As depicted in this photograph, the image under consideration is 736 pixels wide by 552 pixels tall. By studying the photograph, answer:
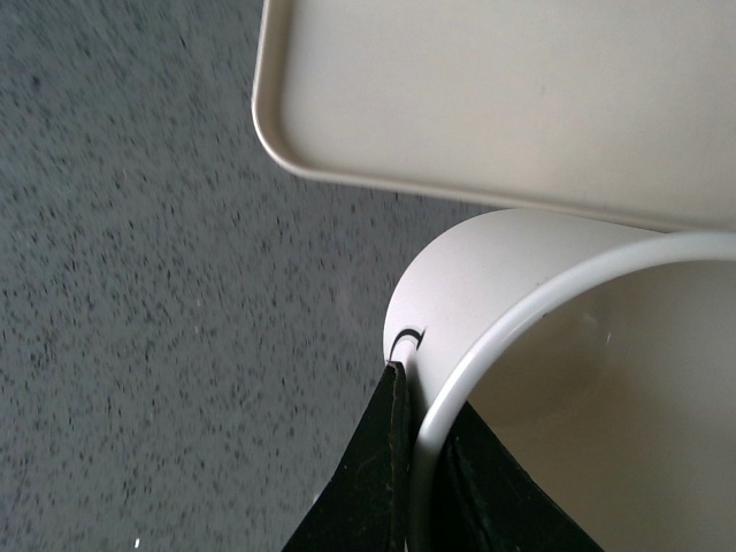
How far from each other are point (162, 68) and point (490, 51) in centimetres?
16.8

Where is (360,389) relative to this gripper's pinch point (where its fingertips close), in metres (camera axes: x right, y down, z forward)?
(-0.012, 0.034, 0.139)

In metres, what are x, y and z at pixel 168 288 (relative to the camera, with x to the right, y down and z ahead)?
(-0.099, 0.003, 0.228)

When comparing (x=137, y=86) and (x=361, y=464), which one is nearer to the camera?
(x=361, y=464)

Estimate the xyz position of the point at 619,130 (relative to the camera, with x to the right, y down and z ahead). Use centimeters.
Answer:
(13.8, -8.3, 24.8)

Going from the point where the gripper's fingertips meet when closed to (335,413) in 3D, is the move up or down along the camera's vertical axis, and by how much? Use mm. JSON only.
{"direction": "down", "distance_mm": 47}

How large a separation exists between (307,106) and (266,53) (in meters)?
0.031

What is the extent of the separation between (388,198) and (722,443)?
0.552 ft

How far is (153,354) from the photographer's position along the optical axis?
8.99 inches

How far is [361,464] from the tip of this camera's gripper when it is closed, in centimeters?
3.5

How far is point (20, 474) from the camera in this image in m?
0.224

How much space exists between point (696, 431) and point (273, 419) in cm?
17.9

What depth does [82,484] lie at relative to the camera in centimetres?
22.7

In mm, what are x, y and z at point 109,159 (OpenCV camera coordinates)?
(-126, -61, 224)

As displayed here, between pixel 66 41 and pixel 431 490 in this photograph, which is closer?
pixel 431 490

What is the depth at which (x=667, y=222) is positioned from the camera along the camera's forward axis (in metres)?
0.252

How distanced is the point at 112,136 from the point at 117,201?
1.27 inches

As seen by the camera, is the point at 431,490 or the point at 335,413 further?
the point at 335,413

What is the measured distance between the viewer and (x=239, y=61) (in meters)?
0.230

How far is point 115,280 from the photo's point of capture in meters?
0.225

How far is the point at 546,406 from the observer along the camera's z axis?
6.58 inches

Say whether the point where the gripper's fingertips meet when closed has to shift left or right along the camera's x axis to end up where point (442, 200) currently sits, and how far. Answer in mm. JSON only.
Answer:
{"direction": "right", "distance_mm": 31}

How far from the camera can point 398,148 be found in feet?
0.780

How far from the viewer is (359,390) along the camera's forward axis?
0.789 feet

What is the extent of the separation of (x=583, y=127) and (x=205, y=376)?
0.784 ft
